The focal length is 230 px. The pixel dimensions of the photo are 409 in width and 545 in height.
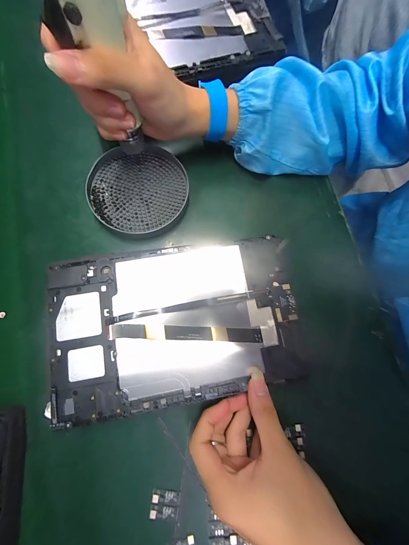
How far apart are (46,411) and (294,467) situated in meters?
0.217

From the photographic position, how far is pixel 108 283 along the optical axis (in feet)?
0.777

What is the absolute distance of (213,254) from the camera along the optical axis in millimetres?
253

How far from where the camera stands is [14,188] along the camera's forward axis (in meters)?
0.281

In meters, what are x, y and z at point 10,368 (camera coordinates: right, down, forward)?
(-0.197, 0.098, 0.236)

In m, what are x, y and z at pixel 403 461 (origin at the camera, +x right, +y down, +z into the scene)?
(0.212, 0.202, 0.249)

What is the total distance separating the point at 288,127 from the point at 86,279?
27.3cm

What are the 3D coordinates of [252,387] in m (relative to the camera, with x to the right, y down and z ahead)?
(0.045, 0.107, 0.216)

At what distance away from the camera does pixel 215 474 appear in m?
0.185

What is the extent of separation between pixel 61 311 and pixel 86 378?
2.72 inches

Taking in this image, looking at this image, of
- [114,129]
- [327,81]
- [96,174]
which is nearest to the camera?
[114,129]

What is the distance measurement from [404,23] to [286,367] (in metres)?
0.454

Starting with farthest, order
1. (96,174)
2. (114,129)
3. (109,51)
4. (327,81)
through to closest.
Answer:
(96,174) → (327,81) → (114,129) → (109,51)

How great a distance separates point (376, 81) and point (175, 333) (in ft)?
1.104

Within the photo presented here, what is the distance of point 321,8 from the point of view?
433mm

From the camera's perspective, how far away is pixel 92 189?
277 millimetres

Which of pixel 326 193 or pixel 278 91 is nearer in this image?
pixel 278 91

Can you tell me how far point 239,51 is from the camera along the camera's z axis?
10.94 inches

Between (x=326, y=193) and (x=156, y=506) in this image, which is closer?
(x=156, y=506)

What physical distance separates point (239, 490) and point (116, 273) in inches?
8.37

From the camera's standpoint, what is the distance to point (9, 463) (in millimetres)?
207

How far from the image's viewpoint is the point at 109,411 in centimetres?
21.2
